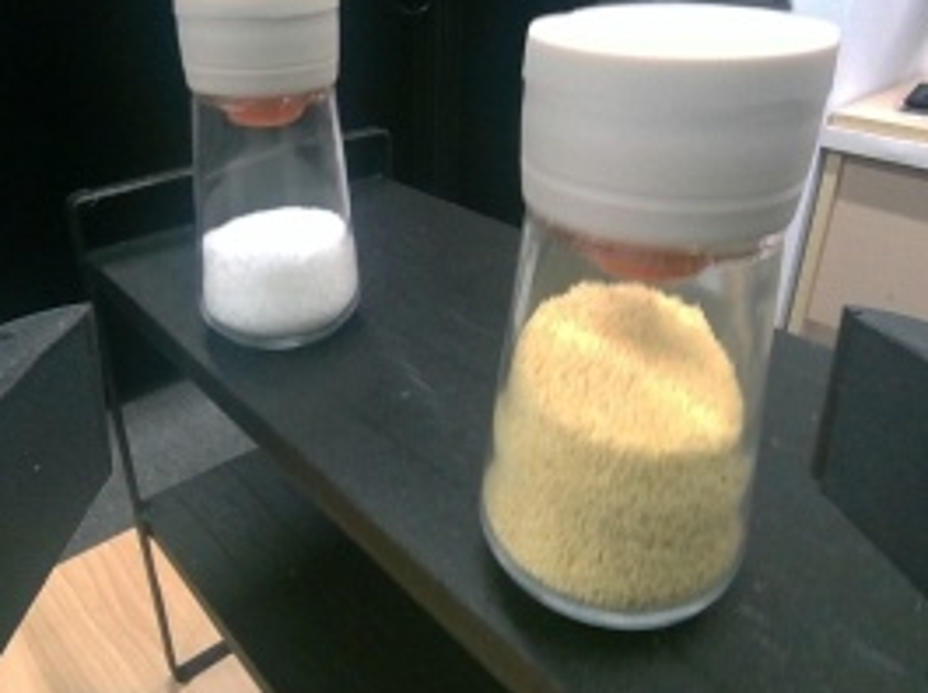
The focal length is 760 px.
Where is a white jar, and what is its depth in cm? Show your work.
Position in the image: (278, 271)
Edges: (195, 165), (345, 154)
Apparent span = sqrt((345 - 195)^2 + (165 - 154)^2) = 150 px
True span: about 6.1 cm
Depth = focal length * true span / apparent span = 760 * 6.1 / 150 = 30.9 cm
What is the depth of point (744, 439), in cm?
18.4
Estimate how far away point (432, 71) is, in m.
1.626
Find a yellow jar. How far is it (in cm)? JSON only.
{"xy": [628, 439], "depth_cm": 17.6}
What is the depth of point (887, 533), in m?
0.086
